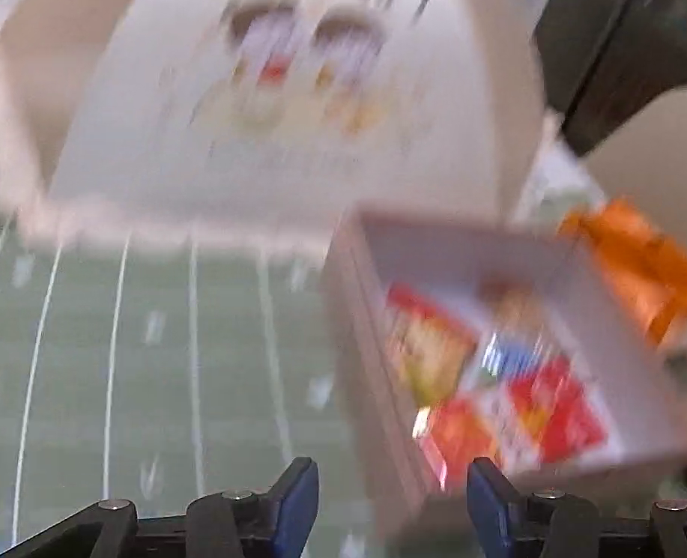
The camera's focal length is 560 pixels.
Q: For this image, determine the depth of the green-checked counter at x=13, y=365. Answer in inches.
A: 11.4 in.
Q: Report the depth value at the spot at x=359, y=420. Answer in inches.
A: 12.2 in.
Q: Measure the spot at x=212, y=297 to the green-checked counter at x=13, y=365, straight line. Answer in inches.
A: 5.5 in.
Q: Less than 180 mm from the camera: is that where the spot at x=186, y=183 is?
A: No.
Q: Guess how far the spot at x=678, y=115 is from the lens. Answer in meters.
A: 1.141 m.
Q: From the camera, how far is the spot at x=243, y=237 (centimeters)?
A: 41.2 cm.
